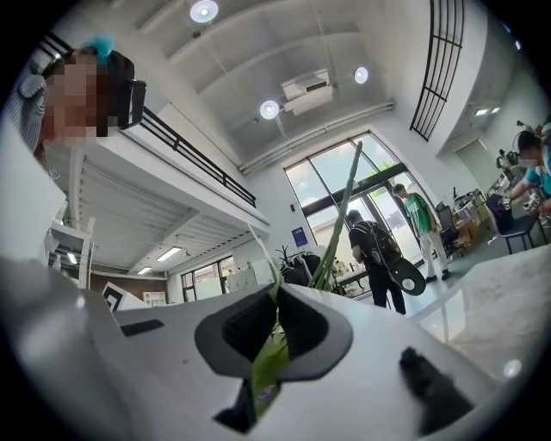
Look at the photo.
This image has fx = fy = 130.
From where this photo was taken, how far away is point <264, 114>? No need to be exact. Answer: 3.2 m.
At what distance from the camera does point <277, 135> appear? No need to be exact. Answer: 4.8 m.
Estimate, in the real 3D scene, the distance from point <391, 205> to point <277, 135>. No need to be exact. Answer: 4.8 m.
Which has the lower depth value, point <171, 231> or point <363, 211>? Answer: Point <171, 231>.
I'm trying to tell which is farther from the camera, point <236, 164> or point <236, 212>. Answer: Point <236, 164>.
What depth does the camera see point <391, 205> at? No need to be exact. Answer: 3.0 m.
How far is point <171, 231> from point <264, 114>? No need to be exact. Answer: 3.9 m.
